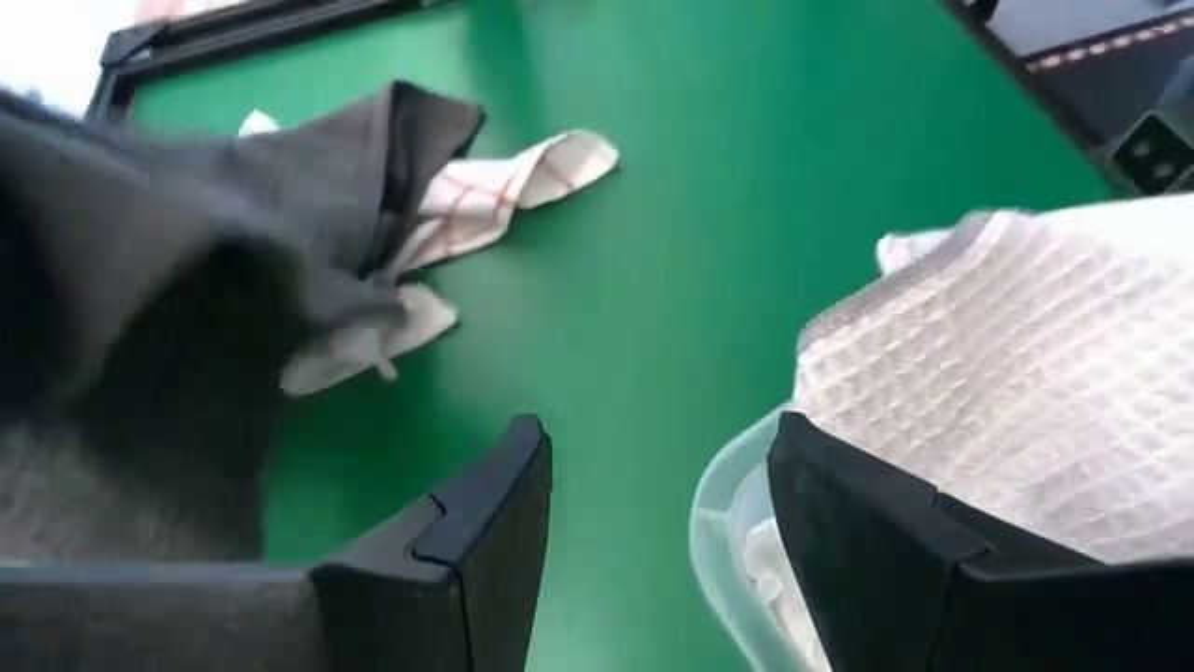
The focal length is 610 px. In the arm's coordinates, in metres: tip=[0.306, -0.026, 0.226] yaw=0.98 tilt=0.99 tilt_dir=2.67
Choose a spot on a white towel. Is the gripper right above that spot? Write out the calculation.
White towel: at (482, 187)
Spot straight below the gripper: (709, 651)
Gap right in the picture ≈ -0.126 m
Gap up in the picture ≈ 0.290 m
Picture right, in the arm's axes = (cos(yaw), sin(yaw)) = (cos(0.98), sin(0.98)) = (0.557, 0.830)
Picture up, in the arm's axes = (-sin(yaw), cos(yaw)) = (-0.830, 0.557)
Move = gap right × picture right + gap up × picture up = -0.126 × (0.557, 0.830) + 0.290 × (-0.830, 0.557) = (-0.311, 0.057) m
Target = tip + move = (0.306, -0.026) + (-0.311, 0.057) = (-0.005, 0.031) m
Distance to move = √((-0.311)² + 0.057²) = 0.316 m
Lined up (within 0.02 m)? 0.316 ≥ 0.02, so no
